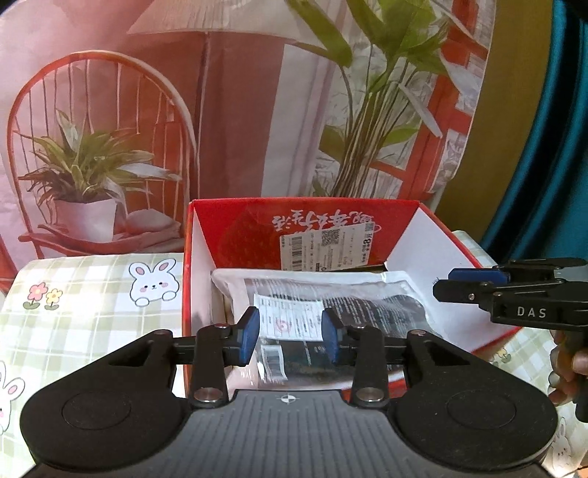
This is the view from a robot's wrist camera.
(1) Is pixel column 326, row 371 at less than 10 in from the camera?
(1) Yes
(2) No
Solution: 1
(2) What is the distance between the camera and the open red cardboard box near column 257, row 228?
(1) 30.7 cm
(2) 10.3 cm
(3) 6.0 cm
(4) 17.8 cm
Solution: 1
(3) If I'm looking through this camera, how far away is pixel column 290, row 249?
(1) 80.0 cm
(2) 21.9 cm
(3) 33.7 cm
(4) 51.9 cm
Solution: 3
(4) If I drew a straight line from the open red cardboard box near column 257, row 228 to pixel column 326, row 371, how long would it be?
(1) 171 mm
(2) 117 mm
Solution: 1
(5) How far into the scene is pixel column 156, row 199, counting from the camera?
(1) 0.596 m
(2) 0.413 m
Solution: 2
